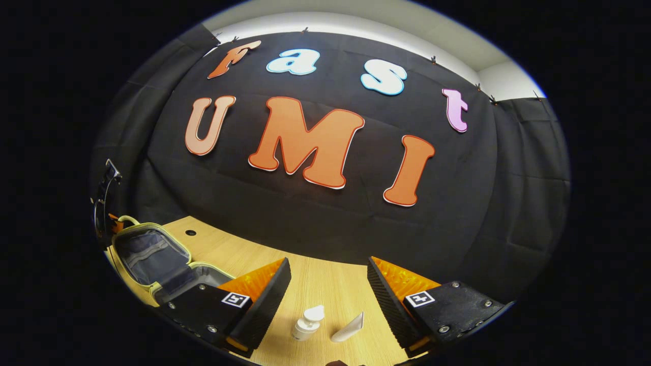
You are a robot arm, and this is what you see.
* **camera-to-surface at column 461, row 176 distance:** 55.8 cm.
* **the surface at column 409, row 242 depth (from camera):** 62.1 cm.
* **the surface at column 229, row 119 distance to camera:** 49.0 cm.
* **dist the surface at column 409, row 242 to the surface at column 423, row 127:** 55.5 cm.
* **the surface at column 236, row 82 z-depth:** 47.2 cm.
